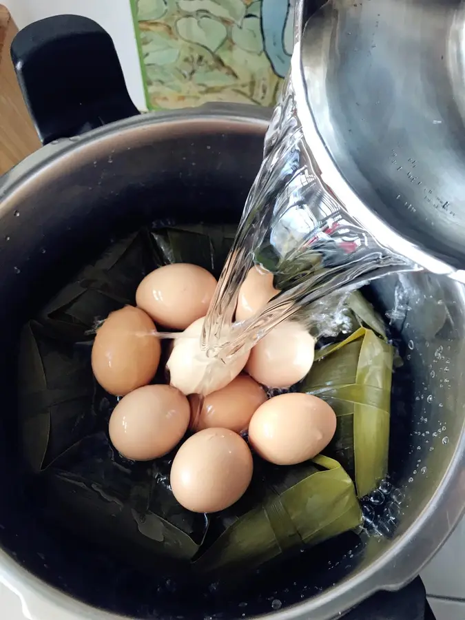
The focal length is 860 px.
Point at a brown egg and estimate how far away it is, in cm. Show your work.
Pixel: (125, 351)
Edges: (116, 395), (134, 308)
Size in the image = √((134 − 116)² + (395 − 308)²) = 89 px
Physical size ≈ 5.5 cm
Depth = focal length × physical size / size in the image = 860 × 5.5 / 89 = 53.1 cm
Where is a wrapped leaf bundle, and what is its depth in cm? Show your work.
Pixel: (120, 503)
Edges: (52, 466), (199, 547)
Size in the image = √((199 − 52)² + (547 − 466)²) = 168 px
Physical size ≈ 10.1 cm
Depth = focal length × physical size / size in the image = 860 × 10.1 / 168 = 51.7 cm
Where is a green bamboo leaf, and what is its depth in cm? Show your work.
Pixel: (357, 403)
Edges: (350, 335), (365, 494)
Size in the image = √((365 − 350)² + (494 − 335)²) = 160 px
Physical size ≈ 9.8 cm
Depth = focal length × physical size / size in the image = 860 × 9.8 / 160 = 52.7 cm
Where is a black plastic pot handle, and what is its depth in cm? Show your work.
Pixel: (70, 76)
Edges: (38, 22), (98, 125)
Size in the image = √((98 − 38)² + (125 − 22)²) = 119 px
Physical size ≈ 6.6 cm
Depth = focal length × physical size / size in the image = 860 × 6.6 / 119 = 47.7 cm
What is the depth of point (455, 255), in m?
0.365
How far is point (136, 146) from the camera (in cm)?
51.4
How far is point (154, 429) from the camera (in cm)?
50.7
